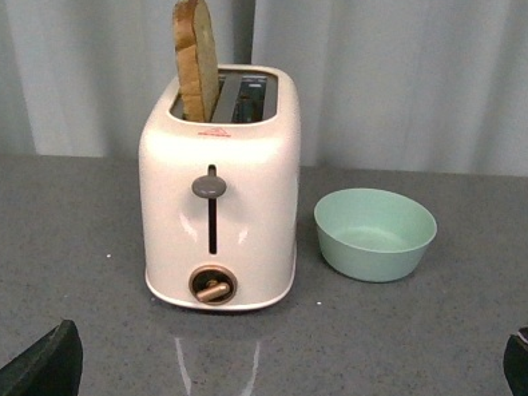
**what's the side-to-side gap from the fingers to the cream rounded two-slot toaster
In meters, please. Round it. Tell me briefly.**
Best guess: 0.02 m left.

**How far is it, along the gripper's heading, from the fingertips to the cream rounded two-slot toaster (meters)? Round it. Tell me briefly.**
0.26 m.

